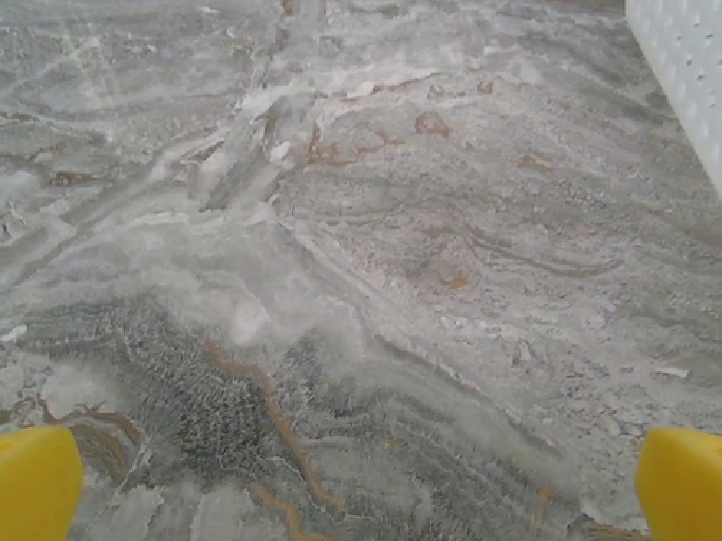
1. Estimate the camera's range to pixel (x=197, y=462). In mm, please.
about 149 millimetres
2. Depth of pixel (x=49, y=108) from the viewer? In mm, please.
about 235 millimetres
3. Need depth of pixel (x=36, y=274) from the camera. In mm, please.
about 185 millimetres
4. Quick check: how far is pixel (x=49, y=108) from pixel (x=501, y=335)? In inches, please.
about 8.1 inches
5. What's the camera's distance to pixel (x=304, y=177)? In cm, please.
about 20.8 centimetres
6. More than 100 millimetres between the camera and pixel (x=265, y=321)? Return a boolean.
true
